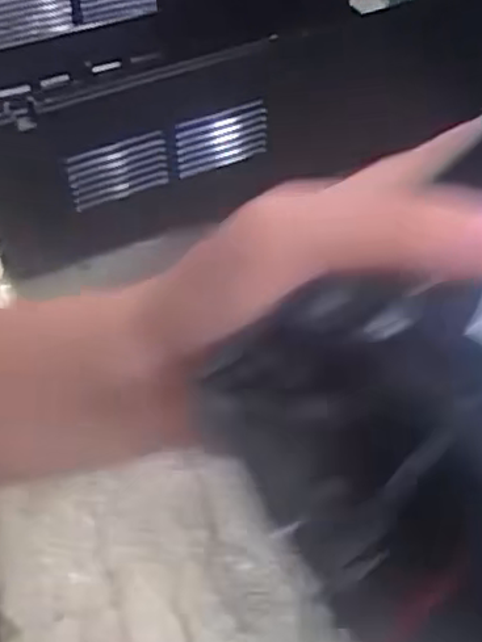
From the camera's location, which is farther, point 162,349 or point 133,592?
point 133,592

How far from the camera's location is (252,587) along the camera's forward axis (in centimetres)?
39.9

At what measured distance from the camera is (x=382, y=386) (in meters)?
0.23

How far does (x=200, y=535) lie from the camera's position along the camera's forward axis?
0.41 meters

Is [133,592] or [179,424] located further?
[133,592]

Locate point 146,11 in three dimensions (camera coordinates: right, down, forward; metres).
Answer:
(-0.072, -0.237, 0.603)

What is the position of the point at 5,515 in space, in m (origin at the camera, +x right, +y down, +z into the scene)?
(-0.120, 0.099, 0.419)

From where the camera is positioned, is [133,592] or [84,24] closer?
[133,592]

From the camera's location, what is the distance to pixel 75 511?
42.0cm

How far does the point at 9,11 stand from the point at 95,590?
1.339 feet

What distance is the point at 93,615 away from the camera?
0.39 m

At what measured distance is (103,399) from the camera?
0.811 feet

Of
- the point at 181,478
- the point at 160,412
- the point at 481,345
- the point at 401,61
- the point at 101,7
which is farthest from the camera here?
the point at 101,7

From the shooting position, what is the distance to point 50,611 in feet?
1.27

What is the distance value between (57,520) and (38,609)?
4.5 cm

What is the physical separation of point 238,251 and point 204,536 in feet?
0.84

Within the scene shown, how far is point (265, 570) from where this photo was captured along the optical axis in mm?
403

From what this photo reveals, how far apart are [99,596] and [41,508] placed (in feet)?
0.19

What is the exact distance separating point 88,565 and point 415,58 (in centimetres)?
35.5

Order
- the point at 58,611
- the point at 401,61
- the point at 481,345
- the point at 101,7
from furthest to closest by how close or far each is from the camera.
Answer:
the point at 101,7 > the point at 401,61 > the point at 58,611 > the point at 481,345

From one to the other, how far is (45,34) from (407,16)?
27.7cm

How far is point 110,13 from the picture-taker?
0.59m

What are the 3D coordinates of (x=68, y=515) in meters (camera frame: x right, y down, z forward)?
(-0.088, 0.099, 0.419)
